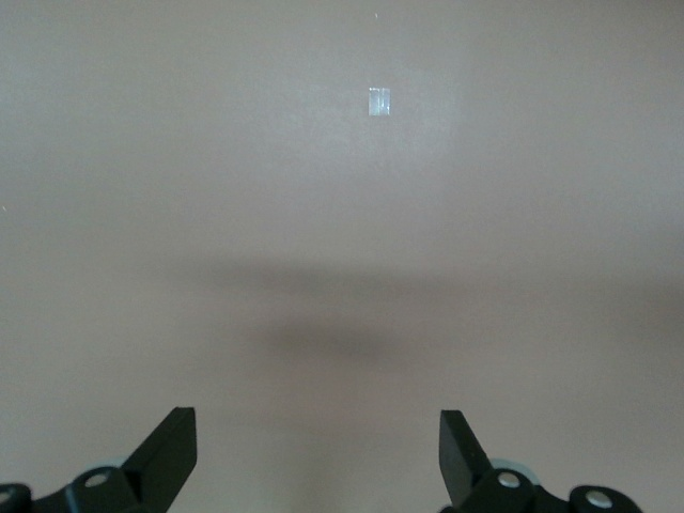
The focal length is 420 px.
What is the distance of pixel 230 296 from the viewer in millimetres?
525

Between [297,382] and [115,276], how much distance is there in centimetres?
26.9

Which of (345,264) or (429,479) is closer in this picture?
(345,264)

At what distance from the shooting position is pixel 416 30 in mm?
460

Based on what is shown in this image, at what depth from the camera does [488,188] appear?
49.5 cm

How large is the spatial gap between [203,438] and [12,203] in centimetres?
38.6

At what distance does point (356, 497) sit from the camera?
583 mm

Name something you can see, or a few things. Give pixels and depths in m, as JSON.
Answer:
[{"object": "table", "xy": [316, 438], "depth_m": 0.566}]

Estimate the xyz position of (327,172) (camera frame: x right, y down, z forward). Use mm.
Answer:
(-21, -105, 493)

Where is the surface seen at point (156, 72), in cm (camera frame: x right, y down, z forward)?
(-21.7, -21.7, 47.1)

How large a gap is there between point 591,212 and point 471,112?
0.191 metres

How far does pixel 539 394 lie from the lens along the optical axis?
0.549 metres

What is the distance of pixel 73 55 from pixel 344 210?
35.6 cm

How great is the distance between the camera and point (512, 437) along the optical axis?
1.841 ft

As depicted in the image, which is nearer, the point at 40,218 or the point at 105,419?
the point at 40,218

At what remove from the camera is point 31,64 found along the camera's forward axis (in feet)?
1.544

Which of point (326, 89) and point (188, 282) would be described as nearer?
point (326, 89)

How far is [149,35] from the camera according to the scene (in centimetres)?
46.3
